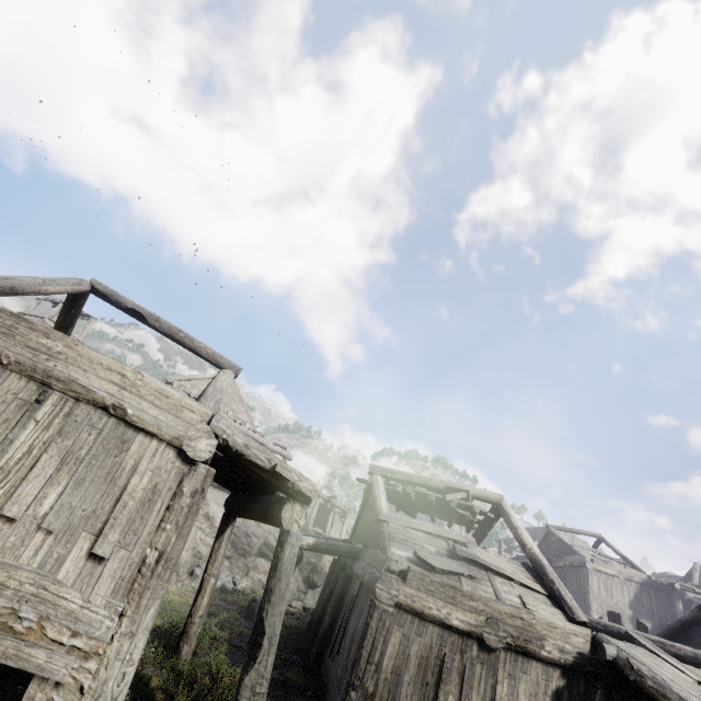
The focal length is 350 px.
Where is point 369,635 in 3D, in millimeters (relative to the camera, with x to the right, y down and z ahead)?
(401, 5969, 7332)

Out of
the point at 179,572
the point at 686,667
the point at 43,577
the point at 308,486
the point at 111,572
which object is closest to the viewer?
the point at 43,577

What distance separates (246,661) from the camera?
542 centimetres

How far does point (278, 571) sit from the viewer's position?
236 inches

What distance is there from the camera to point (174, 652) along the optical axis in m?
8.48

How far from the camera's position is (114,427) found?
553cm

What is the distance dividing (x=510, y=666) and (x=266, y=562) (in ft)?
59.0

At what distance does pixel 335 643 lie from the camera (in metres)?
9.92

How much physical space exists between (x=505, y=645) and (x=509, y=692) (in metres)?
0.79

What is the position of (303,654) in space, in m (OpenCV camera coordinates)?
(-1.57, 10.24, 11.80)

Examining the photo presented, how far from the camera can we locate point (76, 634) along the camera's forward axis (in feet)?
14.8

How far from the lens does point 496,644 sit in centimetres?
762

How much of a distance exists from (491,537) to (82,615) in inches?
2364

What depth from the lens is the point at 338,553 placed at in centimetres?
1220

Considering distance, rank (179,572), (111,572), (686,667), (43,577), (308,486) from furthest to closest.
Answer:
(179,572)
(686,667)
(308,486)
(111,572)
(43,577)

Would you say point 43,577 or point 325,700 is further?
point 325,700

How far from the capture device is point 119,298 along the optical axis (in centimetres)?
1052

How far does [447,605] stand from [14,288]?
11420 millimetres

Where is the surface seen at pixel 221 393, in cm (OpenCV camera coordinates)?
(-310, 104, 845)

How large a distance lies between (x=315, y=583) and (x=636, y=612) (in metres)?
24.9

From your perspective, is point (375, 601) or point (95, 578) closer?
point (95, 578)

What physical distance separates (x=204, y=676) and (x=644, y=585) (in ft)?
116

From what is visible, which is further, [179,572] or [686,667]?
[179,572]
